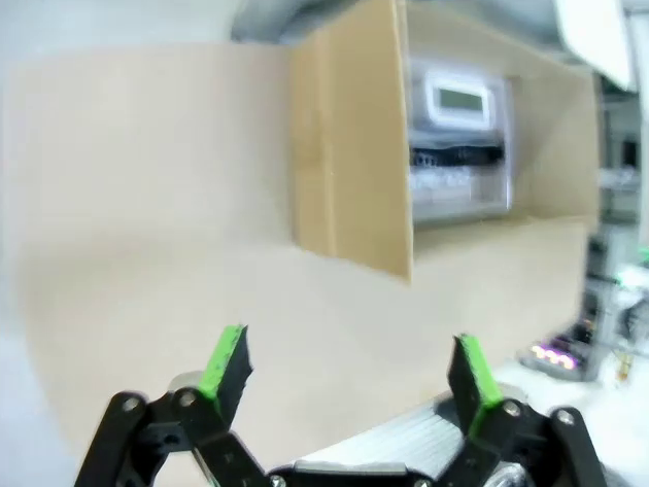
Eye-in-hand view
Give the depth of the spot at (615, 182) relative to the camera. In centimeters, please. Don't use digits. -> One hundred twenty-seven centimetres.
For the spot at (618, 202) and the spot at (112, 177), whose distance to the camera is larger? -> The spot at (618, 202).
In this picture, how far from the camera is the spot at (517, 433)? In centimeters, please. Don't use digits. -> Eight centimetres.
Estimate depth: the spot at (481, 413). In centimeters, please. Don't use digits. -> Nine centimetres.
Looking at this photo, is the spot at (542, 335) or the spot at (345, 302) farther from where the picture was taken? -> The spot at (542, 335).
How much is the distance from the spot at (112, 177) to the spot at (345, 302)? In centimeters, please. Don't use digits. -> Thirty-five centimetres.
